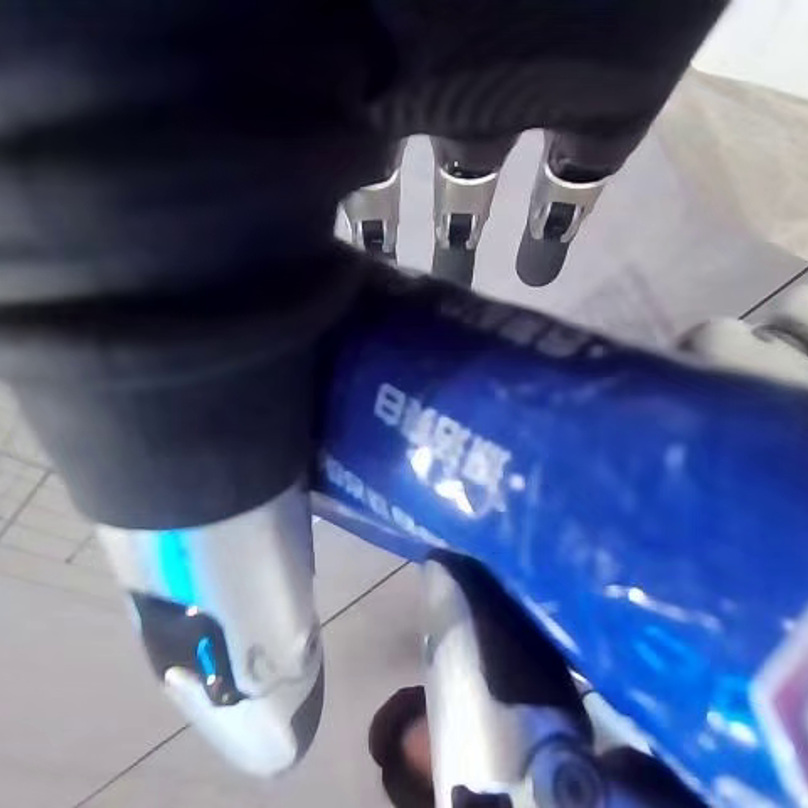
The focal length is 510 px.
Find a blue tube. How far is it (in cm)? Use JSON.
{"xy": [665, 505], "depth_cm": 5.6}
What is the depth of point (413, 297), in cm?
8.2
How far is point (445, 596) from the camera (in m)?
0.08
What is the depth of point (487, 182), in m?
0.14
